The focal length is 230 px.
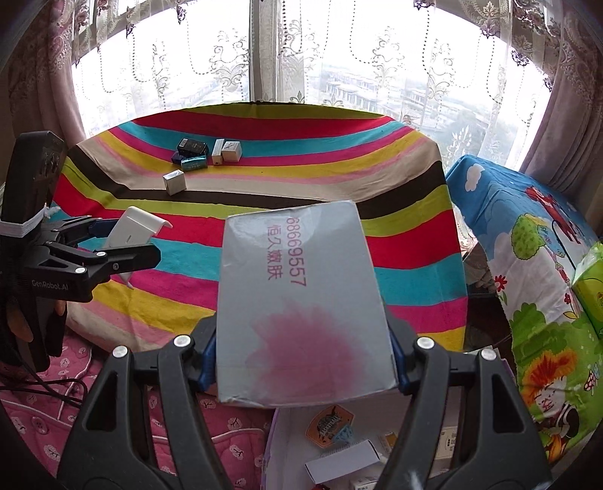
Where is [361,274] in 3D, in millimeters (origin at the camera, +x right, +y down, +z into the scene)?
(22, 15, 87)

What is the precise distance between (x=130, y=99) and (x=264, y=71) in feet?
1.57

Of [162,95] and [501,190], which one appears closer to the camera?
[501,190]

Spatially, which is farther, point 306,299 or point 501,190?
point 501,190

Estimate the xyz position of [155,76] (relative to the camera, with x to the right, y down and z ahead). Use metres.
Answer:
(-0.471, -0.496, 0.484)

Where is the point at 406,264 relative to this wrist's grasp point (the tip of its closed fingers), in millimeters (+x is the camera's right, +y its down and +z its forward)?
(152, 8, 198)

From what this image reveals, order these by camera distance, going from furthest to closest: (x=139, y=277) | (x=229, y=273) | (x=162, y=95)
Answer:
(x=162, y=95), (x=139, y=277), (x=229, y=273)

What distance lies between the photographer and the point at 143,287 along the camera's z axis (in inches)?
10.63

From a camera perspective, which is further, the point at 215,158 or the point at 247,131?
the point at 247,131

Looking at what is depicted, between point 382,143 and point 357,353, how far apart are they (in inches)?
19.21

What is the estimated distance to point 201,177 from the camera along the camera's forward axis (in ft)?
1.66

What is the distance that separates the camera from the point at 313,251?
3.67 inches

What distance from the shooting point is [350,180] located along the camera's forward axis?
0.47 meters

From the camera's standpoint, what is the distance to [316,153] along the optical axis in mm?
549

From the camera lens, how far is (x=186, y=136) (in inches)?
22.72

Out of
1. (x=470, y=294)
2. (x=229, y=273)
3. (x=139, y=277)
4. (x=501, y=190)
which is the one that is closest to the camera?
(x=229, y=273)

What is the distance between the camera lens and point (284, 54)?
0.49 m

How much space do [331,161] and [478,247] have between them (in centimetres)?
73.6

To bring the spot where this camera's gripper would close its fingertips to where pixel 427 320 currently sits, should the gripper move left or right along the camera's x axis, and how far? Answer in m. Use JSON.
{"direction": "right", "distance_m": 0.158}

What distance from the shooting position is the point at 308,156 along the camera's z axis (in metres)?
0.55

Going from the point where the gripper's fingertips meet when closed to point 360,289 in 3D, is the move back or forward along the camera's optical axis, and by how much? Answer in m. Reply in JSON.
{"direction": "back", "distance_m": 0.046}

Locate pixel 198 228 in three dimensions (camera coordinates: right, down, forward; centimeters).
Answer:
(-18.2, -1.1, 36.9)

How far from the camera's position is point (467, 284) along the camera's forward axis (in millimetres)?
887

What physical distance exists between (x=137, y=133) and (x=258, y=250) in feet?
2.42

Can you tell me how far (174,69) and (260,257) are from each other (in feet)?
2.42

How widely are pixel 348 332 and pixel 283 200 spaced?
384 mm

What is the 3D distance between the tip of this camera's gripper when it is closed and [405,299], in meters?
0.21
